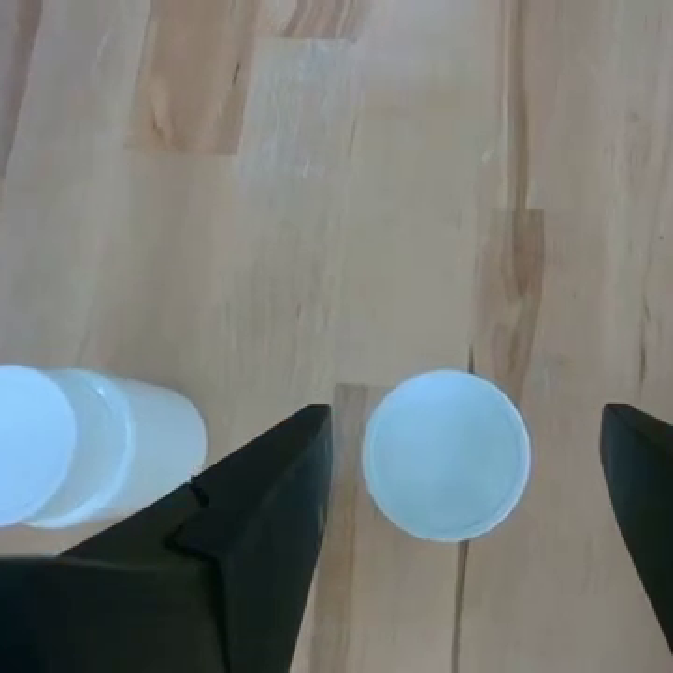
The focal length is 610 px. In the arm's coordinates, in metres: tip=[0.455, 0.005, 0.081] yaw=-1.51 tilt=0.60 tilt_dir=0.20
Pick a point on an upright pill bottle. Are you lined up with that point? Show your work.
Upright pill bottle: at (449, 455)
Spot straight below the gripper: (482, 441)
Error right in the picture ≈ -0.006 m
Error up in the picture ≈ -0.003 m
Picture right, in the arm's axes = (cos(yaw), sin(yaw)) = (cos(-1.51), sin(-1.51)) = (0.061, -0.998)
Picture up, in the arm's axes = (-sin(yaw), cos(yaw)) = (0.998, 0.061)
Move = error right · picture right + error up · picture up = -0.006 · (0.061, -0.998) + (-0.003) · (0.998, 0.061) = (-0.003, 0.006) m
Target = tip + move = (0.455, 0.005) + (-0.003, 0.006) = (0.452, 0.011) m
Distance to move = √((-0.003)² + 0.006²) = 0.007 m
Lined up (within 0.02 m)? 0.007 < 0.02, so yes
